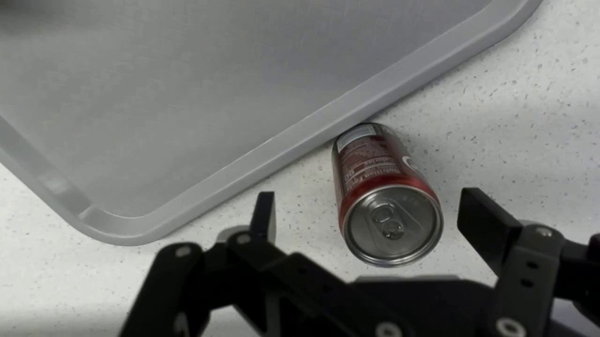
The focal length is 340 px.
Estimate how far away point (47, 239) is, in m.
0.321
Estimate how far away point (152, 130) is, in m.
0.270
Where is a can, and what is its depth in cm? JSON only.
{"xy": [390, 218], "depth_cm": 18.4}
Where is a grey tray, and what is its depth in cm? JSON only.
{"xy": [169, 95], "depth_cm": 25.8}
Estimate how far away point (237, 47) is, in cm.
24.2
